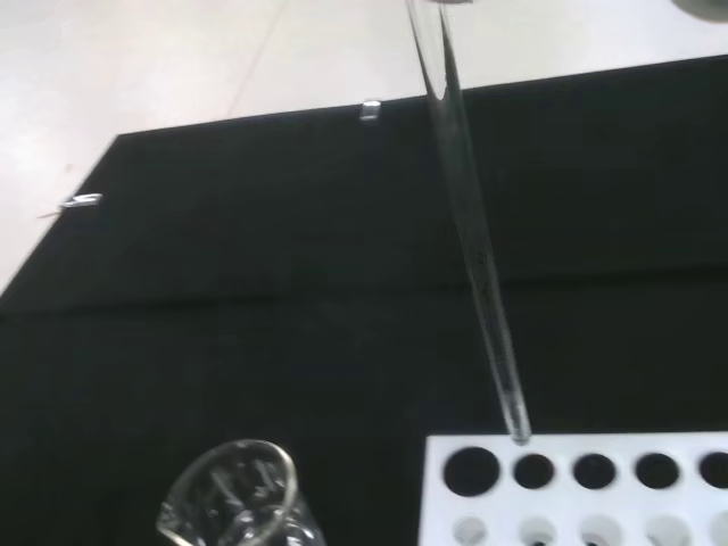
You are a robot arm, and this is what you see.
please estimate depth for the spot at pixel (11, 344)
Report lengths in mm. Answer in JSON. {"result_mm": 653}
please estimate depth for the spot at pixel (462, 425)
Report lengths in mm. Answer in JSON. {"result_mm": 479}
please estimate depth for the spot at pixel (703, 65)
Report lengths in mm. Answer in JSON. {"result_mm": 765}
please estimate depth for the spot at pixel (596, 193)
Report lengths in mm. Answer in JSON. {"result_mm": 636}
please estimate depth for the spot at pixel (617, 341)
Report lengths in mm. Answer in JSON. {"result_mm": 505}
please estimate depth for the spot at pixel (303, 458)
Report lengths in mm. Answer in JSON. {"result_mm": 487}
